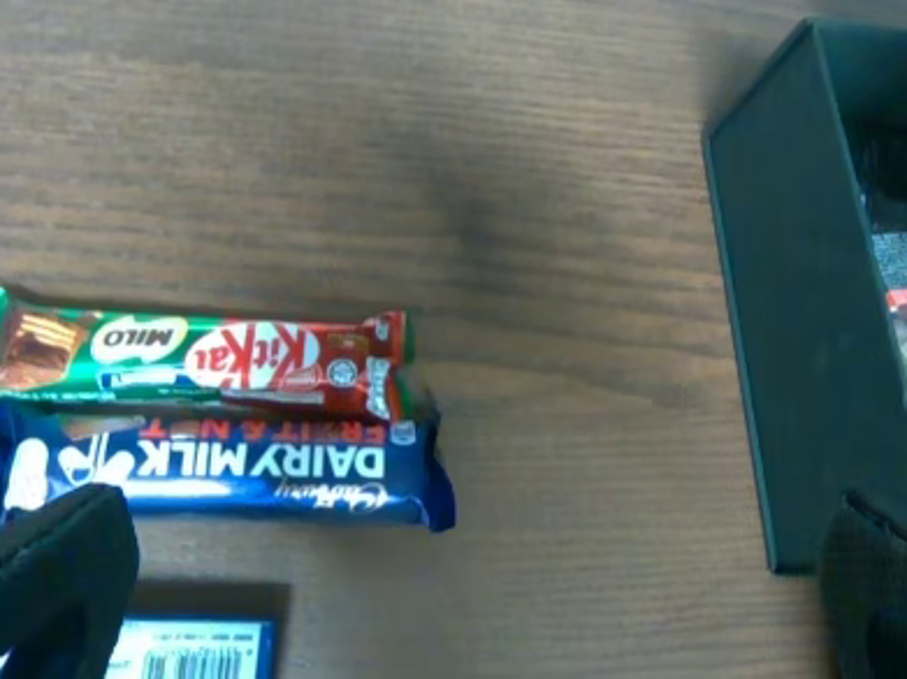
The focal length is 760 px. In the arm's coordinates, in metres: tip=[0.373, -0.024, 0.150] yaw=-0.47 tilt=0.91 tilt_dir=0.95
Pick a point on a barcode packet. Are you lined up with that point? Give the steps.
Barcode packet: at (200, 645)
Spot straight below the gripper: (369, 579)
Offset right in the image ≈ -0.046 m
Offset up in the image ≈ -0.019 m
Image right, in the arm's axes = (cos(yaw), sin(yaw)) = (cos(-0.47), sin(-0.47)) = (0.892, -0.453)
Image up, in the arm's axes = (-sin(yaw), cos(yaw)) = (0.453, 0.892)
Move = offset right × image right + offset up × image up = -0.046 × (0.892, -0.453) + (-0.019) × (0.453, 0.892) = (-0.050, 0.004) m
Goal = tip + move = (0.373, -0.024) + (-0.050, 0.004) = (0.323, -0.020) m
Length of the move = √((-0.050)² + 0.004²) = 0.050 m
Lined up (within 0.02 m)? 0.050 ≥ 0.02, so no
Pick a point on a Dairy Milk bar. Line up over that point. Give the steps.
Dairy Milk bar: at (200, 466)
Spot straight below the gripper: (369, 579)
Offset right in the image ≈ -0.054 m
Offset up in the image ≈ 0.030 m
Image right, in the arm's axes = (cos(yaw), sin(yaw)) = (cos(-0.47), sin(-0.47)) = (0.892, -0.453)
Image up, in the arm's axes = (-sin(yaw), cos(yaw)) = (0.453, 0.892)
Move = offset right × image right + offset up × image up = -0.054 × (0.892, -0.453) + 0.030 × (0.453, 0.892) = (-0.035, 0.051) m
Goal = tip + move = (0.373, -0.024) + (-0.035, 0.051) = (0.338, 0.027) m
Length of the move = √((-0.035)² + 0.051²) = 0.062 m
Lined up already (within 0.02 m)? 0.062 ≥ 0.02, so no
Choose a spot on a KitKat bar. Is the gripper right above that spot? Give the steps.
KitKat bar: at (200, 344)
Spot straight below the gripper: (369, 579)
Offset right in the image ≈ -0.059 m
Offset up in the image ≈ 0.066 m
Image right, in the arm's axes = (cos(yaw), sin(yaw)) = (cos(-0.47), sin(-0.47)) = (0.892, -0.453)
Image up, in the arm's axes = (-sin(yaw), cos(yaw)) = (0.453, 0.892)
Move = offset right × image right + offset up × image up = -0.059 × (0.892, -0.453) + 0.066 × (0.453, 0.892) = (-0.023, 0.086) m
Goal = tip + move = (0.373, -0.024) + (-0.023, 0.086) = (0.350, 0.062) m
Length of the move = √((-0.023)² + 0.086²) = 0.089 m
Lined up (within 0.02 m)? 0.089 ≥ 0.02, so no
